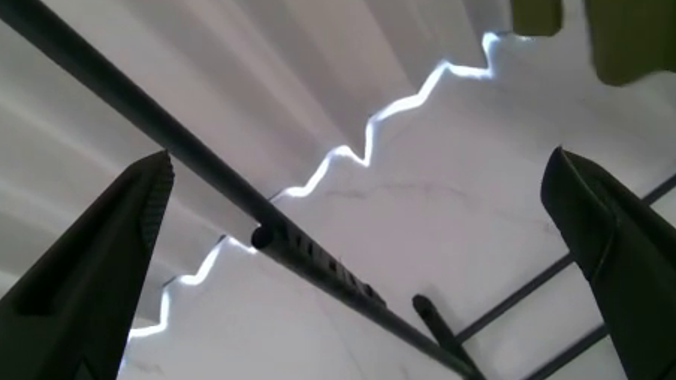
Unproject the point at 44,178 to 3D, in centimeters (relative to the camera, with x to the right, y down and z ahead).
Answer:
(-64.6, -2.5, 104.1)

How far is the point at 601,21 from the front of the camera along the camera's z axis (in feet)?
2.019

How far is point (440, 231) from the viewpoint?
1.197m

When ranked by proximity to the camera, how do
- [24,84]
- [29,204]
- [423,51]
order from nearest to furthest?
1. [24,84]
2. [29,204]
3. [423,51]

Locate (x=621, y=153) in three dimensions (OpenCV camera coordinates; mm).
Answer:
(621, -81, 1085)

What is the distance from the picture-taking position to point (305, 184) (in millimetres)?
1448

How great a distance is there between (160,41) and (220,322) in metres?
0.779

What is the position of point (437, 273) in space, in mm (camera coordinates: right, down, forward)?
(231, 193, 1151)

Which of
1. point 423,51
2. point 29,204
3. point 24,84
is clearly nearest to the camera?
point 24,84

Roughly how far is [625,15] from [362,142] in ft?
2.828

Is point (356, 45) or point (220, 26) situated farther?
point (356, 45)

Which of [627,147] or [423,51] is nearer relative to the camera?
[627,147]

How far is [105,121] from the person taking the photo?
3.369 ft

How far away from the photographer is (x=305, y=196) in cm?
144.0

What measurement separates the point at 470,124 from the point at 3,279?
122.1 cm

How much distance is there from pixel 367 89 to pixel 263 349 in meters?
0.745

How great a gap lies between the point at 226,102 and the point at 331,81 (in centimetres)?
28.2

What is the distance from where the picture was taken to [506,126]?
125.0 cm

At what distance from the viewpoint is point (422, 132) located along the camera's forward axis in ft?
4.466

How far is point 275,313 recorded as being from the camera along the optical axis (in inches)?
50.96

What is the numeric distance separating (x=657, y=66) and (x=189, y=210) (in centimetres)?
105.8

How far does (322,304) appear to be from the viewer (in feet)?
4.081

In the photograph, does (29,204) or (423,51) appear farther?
(423,51)
